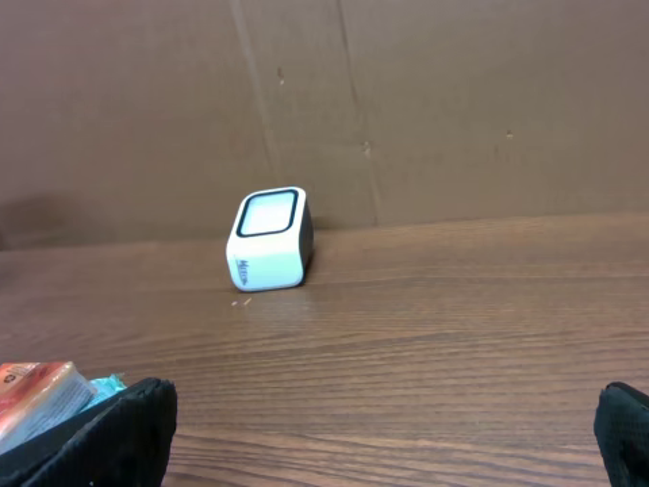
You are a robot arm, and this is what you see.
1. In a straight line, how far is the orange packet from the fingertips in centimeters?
20
